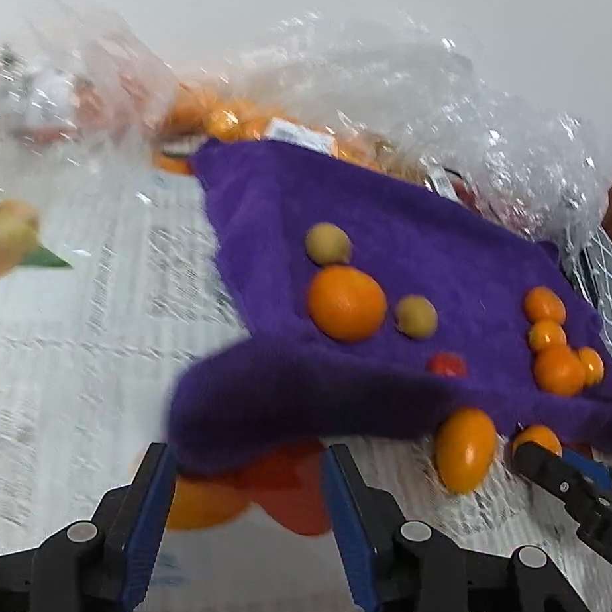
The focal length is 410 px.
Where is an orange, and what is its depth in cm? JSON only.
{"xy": [345, 299], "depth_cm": 19.3}
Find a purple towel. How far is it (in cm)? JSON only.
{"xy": [289, 382], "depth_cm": 14.7}
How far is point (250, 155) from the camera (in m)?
0.260
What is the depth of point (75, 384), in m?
0.155
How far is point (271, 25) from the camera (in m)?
0.303
